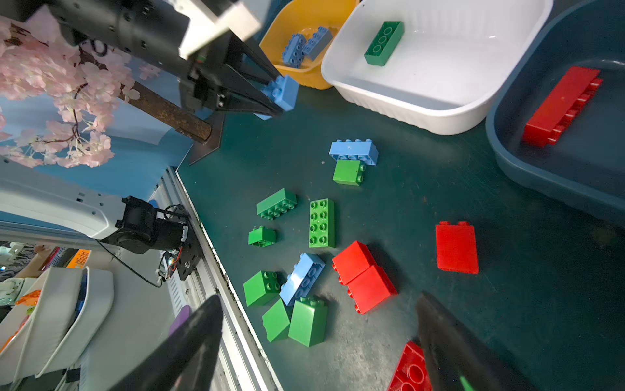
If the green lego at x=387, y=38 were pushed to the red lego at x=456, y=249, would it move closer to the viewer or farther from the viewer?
closer
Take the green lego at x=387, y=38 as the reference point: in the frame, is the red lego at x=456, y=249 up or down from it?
down
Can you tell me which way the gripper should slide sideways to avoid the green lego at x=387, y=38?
left
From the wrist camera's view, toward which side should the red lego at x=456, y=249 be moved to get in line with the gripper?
left
